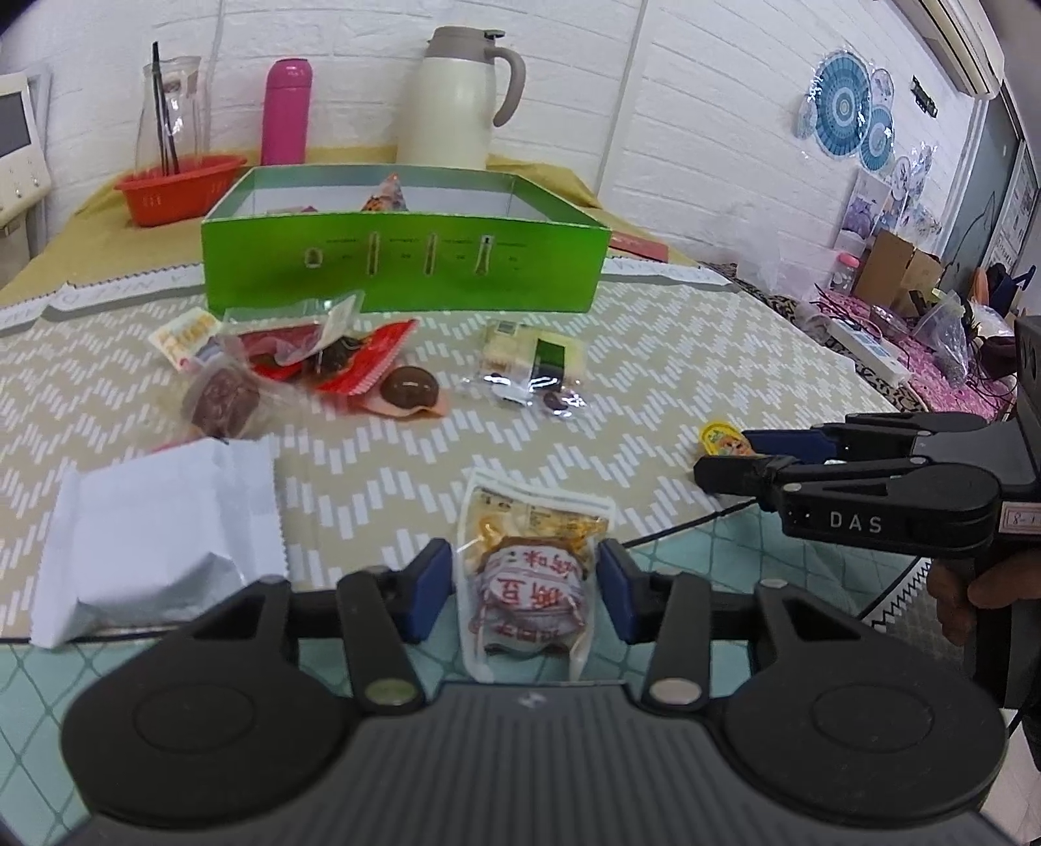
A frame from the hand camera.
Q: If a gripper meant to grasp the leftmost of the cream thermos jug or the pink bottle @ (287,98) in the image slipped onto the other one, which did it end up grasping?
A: the cream thermos jug
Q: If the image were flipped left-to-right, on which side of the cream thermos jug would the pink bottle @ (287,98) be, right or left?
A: right
